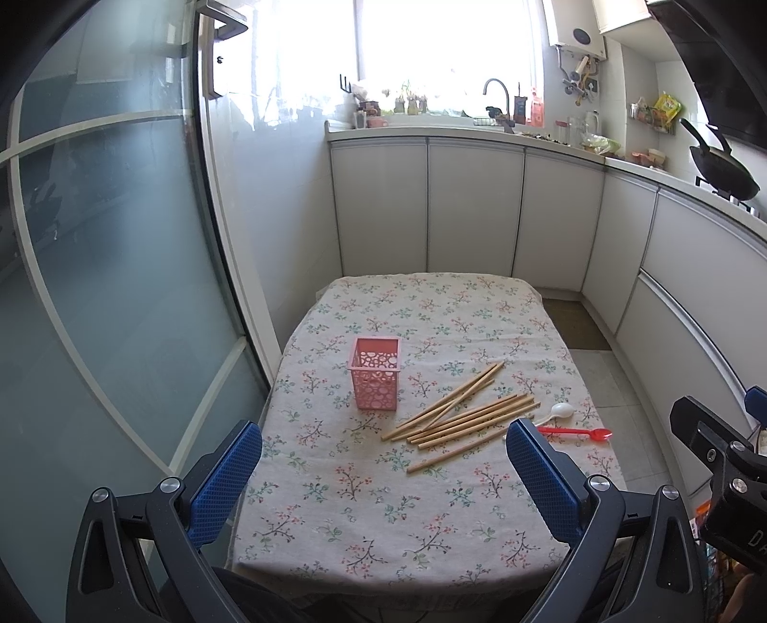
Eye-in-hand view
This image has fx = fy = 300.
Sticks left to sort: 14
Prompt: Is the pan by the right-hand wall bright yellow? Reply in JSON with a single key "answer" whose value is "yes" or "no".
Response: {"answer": "no"}

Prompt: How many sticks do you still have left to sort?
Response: I still have 14 sticks left to sort.

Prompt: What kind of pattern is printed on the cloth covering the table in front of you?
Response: Small flowers on branches

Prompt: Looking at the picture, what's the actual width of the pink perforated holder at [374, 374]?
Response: 71 mm

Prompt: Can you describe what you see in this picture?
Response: A cloth-covered table holding a pink basket, some wooden sticks and two spoon-like utensils stands in a bright kitchen with pale cabinets, with gripper jaws in the foreground.

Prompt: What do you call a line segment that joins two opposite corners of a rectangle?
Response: It is called a diagonal.

